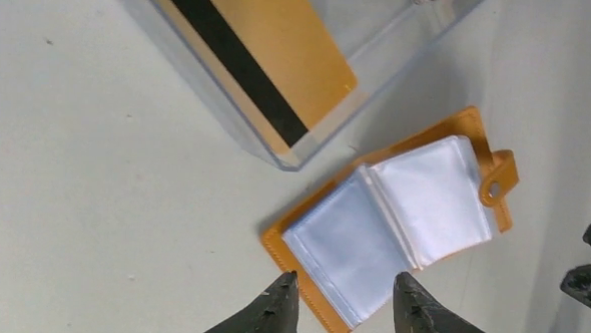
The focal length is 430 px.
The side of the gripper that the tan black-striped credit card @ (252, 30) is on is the left.
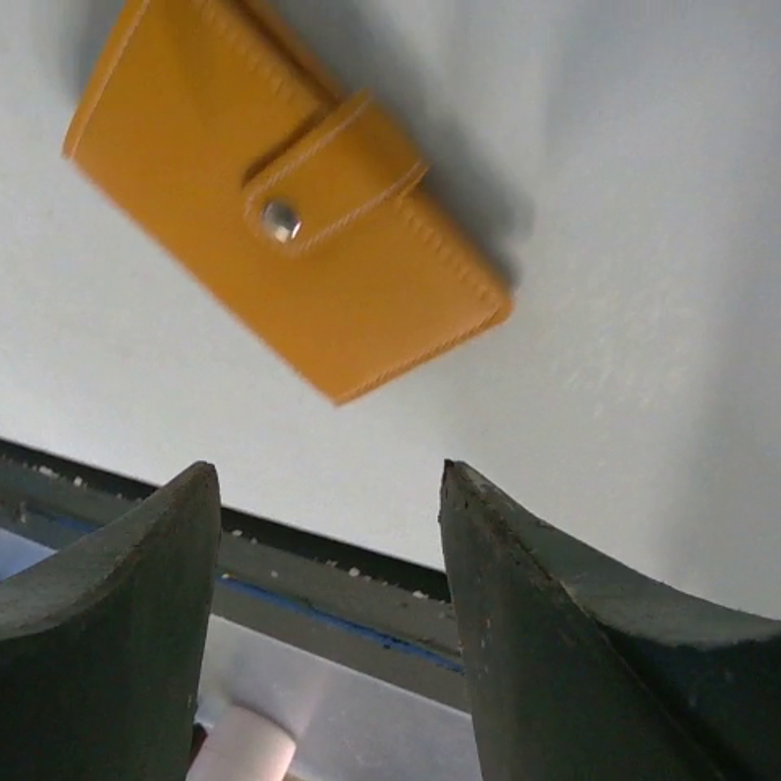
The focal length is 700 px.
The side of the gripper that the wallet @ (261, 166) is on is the left.
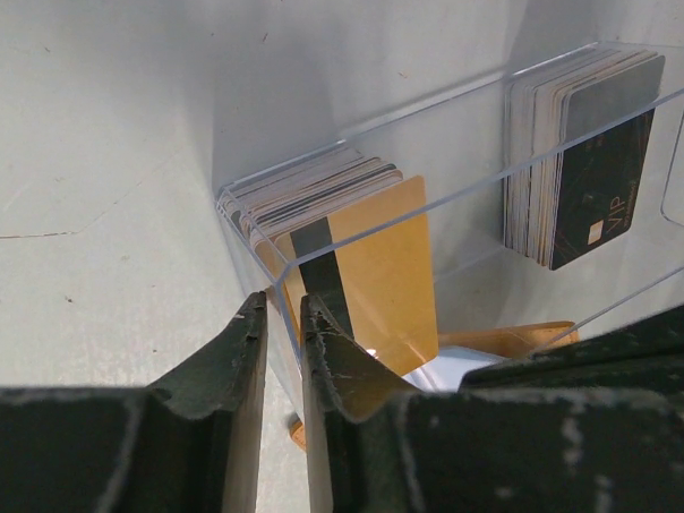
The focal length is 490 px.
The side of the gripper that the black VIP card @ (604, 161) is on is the right.
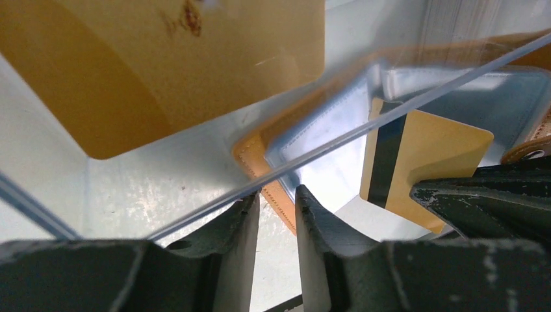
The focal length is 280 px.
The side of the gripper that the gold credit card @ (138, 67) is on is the left.
